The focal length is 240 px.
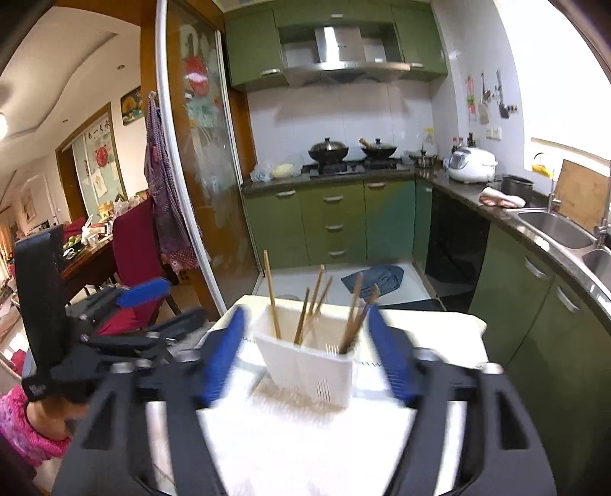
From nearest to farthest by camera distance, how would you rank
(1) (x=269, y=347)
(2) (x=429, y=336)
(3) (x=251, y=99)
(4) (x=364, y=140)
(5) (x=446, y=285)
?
(1) (x=269, y=347) < (2) (x=429, y=336) < (5) (x=446, y=285) < (4) (x=364, y=140) < (3) (x=251, y=99)

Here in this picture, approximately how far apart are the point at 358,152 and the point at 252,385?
204.5 cm

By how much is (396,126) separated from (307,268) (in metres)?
1.535

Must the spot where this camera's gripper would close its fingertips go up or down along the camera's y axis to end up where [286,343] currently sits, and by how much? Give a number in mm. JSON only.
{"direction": "down", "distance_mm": 73}

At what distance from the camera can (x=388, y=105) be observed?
1.734 metres

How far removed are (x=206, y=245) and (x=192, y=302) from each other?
939mm

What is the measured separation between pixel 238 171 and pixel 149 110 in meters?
0.833

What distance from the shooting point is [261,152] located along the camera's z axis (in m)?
2.009

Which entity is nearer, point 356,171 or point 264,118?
point 356,171

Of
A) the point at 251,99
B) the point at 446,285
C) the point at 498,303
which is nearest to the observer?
the point at 498,303

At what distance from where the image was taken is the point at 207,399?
0.204 feet

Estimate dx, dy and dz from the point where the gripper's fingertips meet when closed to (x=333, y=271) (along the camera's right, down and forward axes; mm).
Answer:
(253, 123, 1815)

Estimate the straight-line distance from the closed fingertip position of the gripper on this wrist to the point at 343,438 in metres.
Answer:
0.277

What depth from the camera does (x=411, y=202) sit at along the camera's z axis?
5.238 feet

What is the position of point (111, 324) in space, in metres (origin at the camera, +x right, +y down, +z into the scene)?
(-1.055, 0.400, 0.926)

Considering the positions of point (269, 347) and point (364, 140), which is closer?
point (269, 347)

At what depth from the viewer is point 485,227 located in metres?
0.772

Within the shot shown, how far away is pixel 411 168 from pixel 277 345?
1.765 meters

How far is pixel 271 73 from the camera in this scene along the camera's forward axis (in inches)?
53.38

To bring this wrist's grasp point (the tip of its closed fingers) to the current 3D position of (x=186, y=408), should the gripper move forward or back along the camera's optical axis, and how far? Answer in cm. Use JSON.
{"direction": "back", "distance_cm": 7.7}

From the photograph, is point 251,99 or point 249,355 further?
point 251,99

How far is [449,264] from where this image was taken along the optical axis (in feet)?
3.852

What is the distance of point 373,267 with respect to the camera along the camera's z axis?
6.238 ft

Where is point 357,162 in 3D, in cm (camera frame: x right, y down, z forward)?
(46.2, -76.3, 187.0)

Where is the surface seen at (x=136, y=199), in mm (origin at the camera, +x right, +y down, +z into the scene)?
(-1550, -493, 1755)

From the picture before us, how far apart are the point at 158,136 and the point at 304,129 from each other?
51.60 inches

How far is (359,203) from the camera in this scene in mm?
1639
